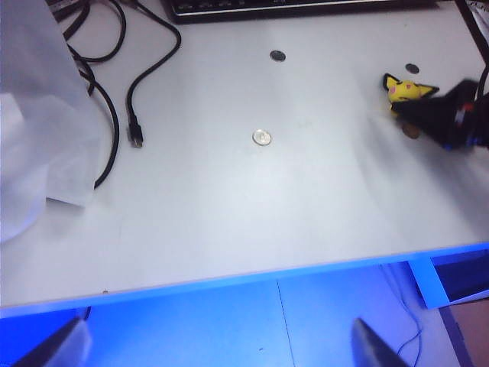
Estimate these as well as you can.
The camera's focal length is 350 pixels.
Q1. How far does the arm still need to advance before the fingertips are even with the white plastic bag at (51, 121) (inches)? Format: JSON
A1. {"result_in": 7.9}

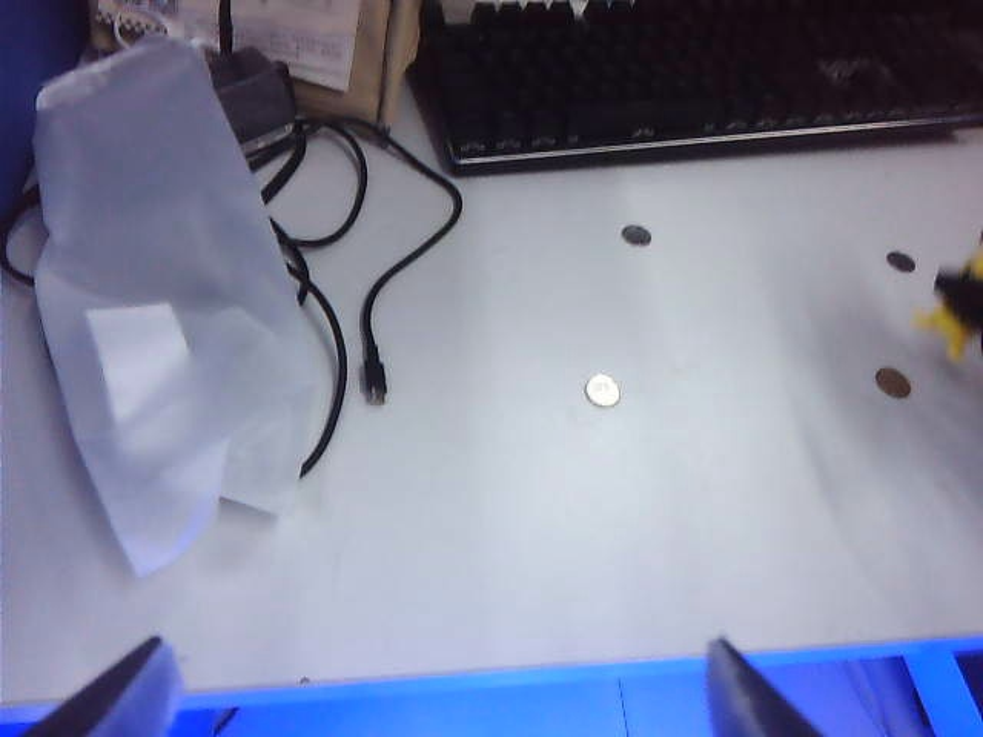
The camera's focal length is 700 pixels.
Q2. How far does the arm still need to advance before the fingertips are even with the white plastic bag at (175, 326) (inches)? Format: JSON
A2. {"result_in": 8.8}

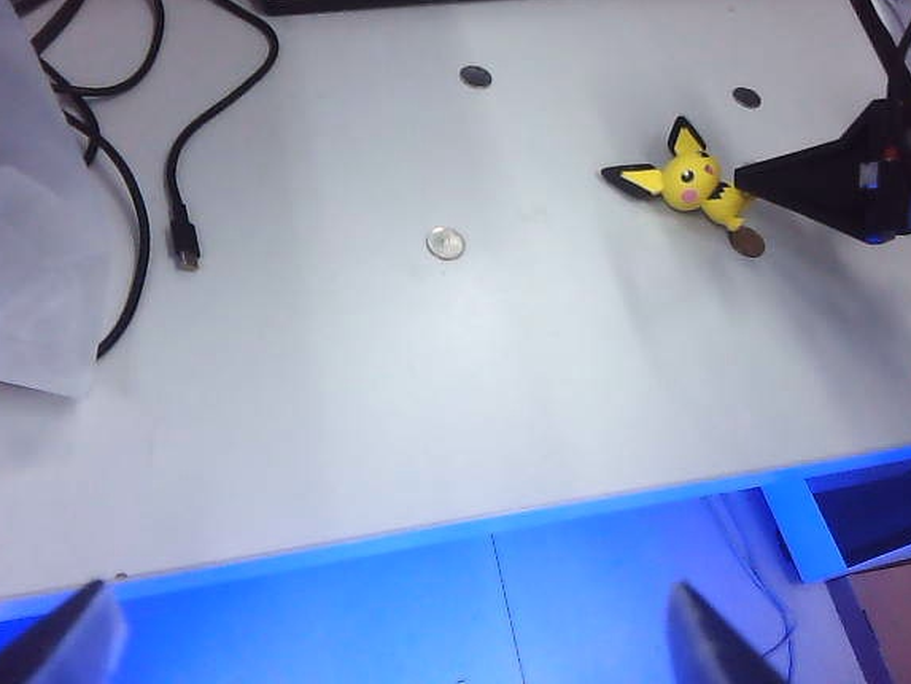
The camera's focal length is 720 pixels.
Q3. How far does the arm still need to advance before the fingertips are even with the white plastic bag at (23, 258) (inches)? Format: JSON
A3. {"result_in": 7.1}

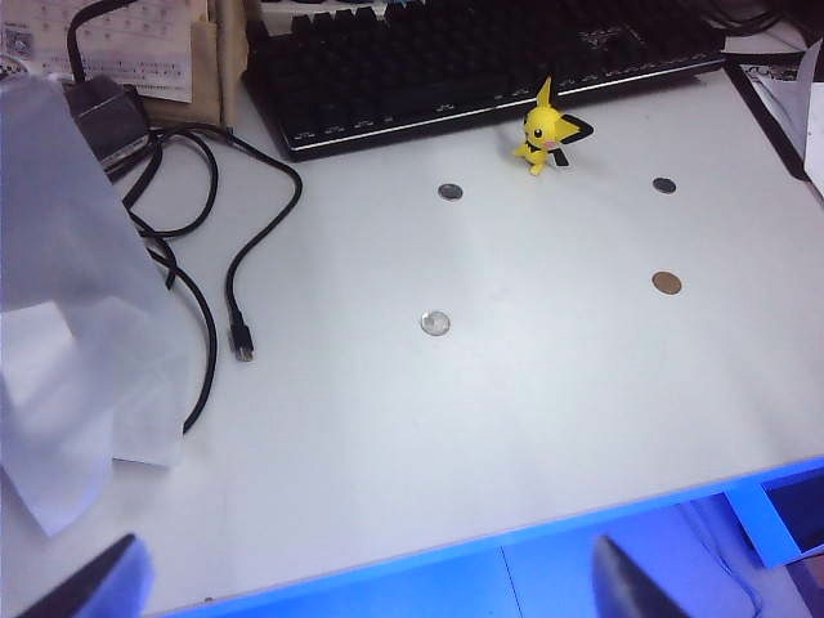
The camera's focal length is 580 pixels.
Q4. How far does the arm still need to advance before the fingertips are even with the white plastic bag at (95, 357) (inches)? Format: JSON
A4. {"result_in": 7.2}

